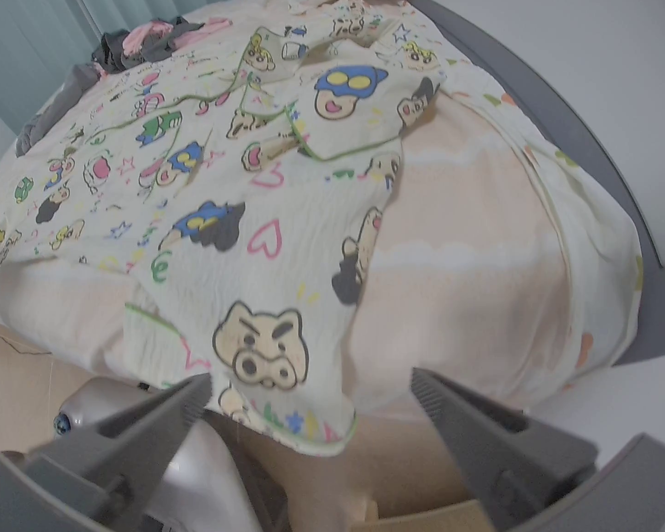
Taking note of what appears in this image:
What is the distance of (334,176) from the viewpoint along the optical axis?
0.138m

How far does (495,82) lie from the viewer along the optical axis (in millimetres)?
196

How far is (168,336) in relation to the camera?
12.5cm

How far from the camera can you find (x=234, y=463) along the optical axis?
0.864ft

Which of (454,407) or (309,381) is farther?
(309,381)

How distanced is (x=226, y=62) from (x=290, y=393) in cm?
39.8

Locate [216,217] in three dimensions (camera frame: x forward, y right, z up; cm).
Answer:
(13.9, -7.4, 3.1)

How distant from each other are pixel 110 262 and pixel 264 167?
0.470 ft

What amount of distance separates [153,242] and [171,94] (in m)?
0.240

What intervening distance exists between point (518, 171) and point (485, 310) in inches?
3.65

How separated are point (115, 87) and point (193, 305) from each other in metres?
0.595

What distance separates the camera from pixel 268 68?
0.193 meters

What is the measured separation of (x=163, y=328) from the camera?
4.97 inches

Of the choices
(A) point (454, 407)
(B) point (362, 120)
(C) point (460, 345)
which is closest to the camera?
(A) point (454, 407)

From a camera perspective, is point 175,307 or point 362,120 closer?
point 175,307

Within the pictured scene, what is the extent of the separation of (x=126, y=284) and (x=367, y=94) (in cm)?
21.9

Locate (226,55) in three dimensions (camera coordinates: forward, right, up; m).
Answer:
(0.255, -0.150, 0.313)

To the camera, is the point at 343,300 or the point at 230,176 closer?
the point at 343,300

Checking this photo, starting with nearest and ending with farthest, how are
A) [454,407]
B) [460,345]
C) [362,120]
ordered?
[454,407]
[460,345]
[362,120]

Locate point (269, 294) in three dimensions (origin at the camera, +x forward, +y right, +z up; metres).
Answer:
(0.130, -0.035, -0.016)

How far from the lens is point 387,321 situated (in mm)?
124

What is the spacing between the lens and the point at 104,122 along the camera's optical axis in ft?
0.736

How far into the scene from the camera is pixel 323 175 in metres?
0.139
